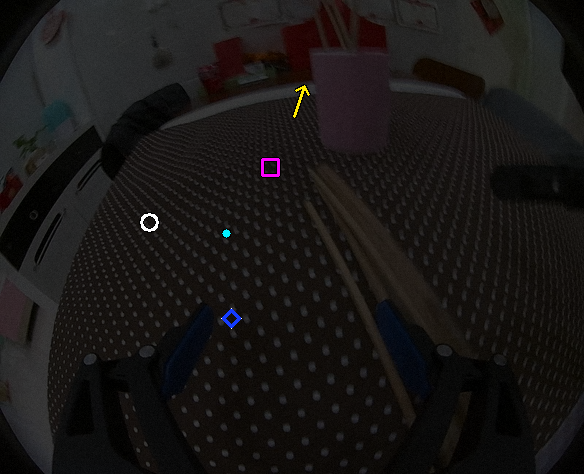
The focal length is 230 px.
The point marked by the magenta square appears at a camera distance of 22.0 cm.
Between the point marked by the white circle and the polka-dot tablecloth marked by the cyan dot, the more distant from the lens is the point marked by the white circle.
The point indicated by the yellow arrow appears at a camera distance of 42.9 cm.
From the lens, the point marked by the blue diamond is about 12.8 cm away.
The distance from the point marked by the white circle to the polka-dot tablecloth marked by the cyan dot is 10.3 cm.
